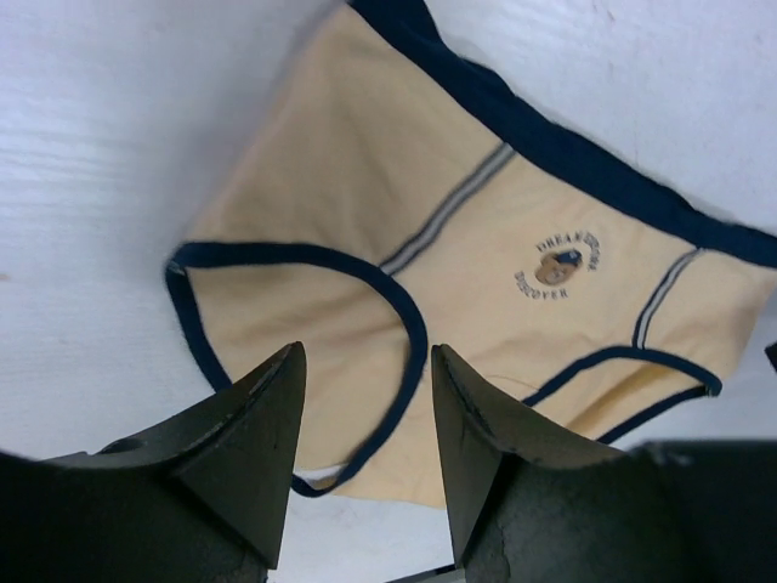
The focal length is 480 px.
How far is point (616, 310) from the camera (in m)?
0.258
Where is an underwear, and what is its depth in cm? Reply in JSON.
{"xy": [406, 209], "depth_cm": 17.7}
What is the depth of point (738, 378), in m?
0.362
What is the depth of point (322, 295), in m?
0.187
